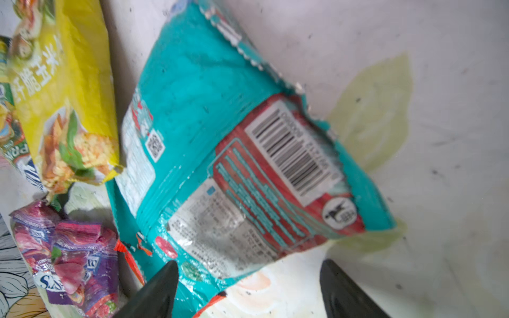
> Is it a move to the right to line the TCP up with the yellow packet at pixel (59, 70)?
no
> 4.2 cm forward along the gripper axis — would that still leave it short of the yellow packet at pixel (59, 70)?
yes
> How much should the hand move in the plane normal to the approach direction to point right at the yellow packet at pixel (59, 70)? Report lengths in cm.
In the end effector's frame, pointing the fingers straight at the yellow packet at pixel (59, 70) calls for a shift of 12.7 cm left and 8.8 cm up.
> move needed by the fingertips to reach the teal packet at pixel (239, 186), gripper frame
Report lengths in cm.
That's 0.5 cm left, 4.8 cm up and 0.0 cm forward.
